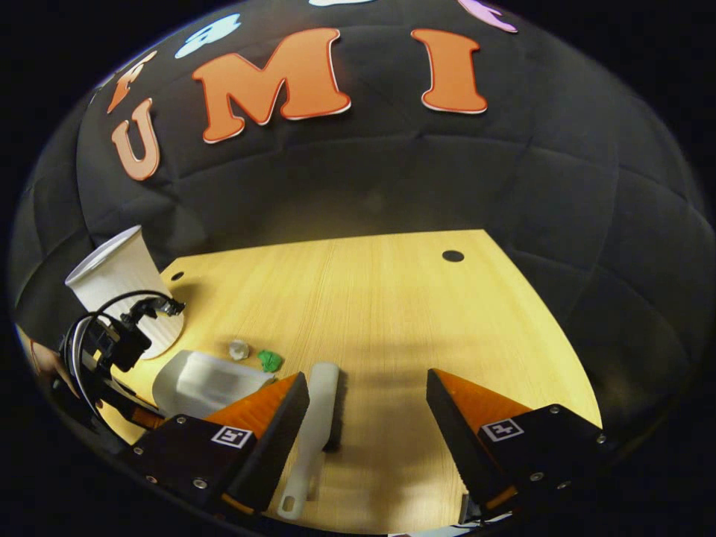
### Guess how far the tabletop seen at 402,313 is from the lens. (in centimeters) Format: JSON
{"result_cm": 35.6}

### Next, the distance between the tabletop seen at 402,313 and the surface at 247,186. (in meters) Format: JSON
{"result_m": 0.464}

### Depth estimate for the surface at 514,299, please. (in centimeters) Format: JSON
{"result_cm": 35.7}

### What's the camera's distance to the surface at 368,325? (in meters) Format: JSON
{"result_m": 0.341}

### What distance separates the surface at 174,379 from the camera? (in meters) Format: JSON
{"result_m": 0.235}

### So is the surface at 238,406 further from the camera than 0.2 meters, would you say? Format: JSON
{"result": false}

